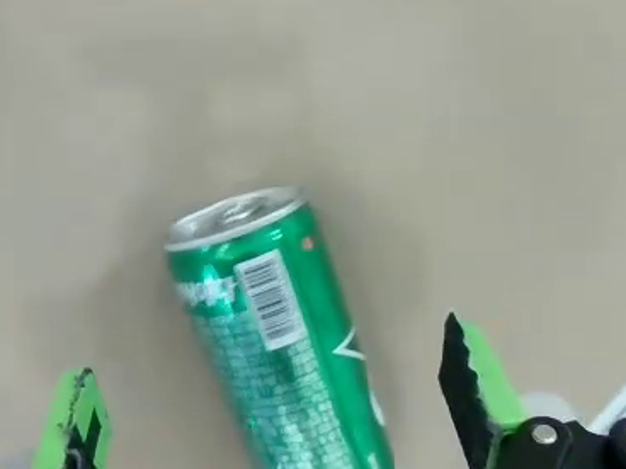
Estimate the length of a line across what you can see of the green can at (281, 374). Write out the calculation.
True size ≈ 4.6 cm
Endpoints: (227, 394), (357, 348)
Apparent size = sqrt((357 - 227)^2 + (394 - 348)^2) = 138 px
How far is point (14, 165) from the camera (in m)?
0.220
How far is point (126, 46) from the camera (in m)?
0.219
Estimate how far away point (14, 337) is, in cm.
22.9
